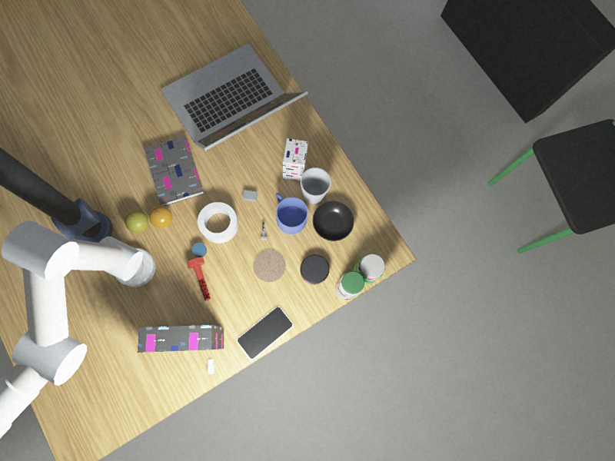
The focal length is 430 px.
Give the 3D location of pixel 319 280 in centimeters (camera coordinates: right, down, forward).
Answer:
(3.4, 14.3, 123.7)

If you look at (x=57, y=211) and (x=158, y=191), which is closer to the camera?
(x=57, y=211)

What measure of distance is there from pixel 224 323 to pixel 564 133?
1648mm

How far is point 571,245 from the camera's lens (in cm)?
224.0

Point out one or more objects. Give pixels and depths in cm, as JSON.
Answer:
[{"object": "phone", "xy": [264, 333], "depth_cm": 121.9}, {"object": "box", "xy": [294, 159], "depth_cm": 123.3}, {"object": "cup", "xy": [314, 184], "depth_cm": 133.7}, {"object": "jar", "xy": [370, 267], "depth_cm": 116.8}]

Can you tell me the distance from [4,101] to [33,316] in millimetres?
925

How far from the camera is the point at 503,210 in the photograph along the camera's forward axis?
2.270 metres

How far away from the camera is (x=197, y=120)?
1368 mm

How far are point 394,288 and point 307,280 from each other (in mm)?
1005

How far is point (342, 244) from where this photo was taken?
1.304 metres

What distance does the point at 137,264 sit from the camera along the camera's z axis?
1.128 m

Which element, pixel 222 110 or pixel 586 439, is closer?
pixel 222 110

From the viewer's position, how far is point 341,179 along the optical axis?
1357mm

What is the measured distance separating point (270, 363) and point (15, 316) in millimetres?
1101

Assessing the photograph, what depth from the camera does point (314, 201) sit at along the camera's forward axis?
1299mm

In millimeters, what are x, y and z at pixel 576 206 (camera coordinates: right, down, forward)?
(1111, -100, 1797)

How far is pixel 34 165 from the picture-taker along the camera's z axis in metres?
1.316
